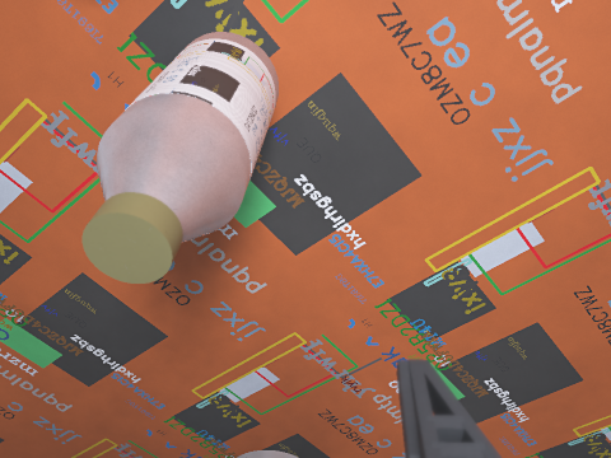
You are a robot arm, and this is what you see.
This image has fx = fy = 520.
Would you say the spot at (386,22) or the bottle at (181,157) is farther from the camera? The spot at (386,22).
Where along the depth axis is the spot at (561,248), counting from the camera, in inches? 14.2 in.
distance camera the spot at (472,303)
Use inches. 15.6 in.
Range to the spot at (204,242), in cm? 38.3 cm.
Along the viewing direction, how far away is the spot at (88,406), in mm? 506 mm.
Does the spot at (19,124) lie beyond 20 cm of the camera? Yes.
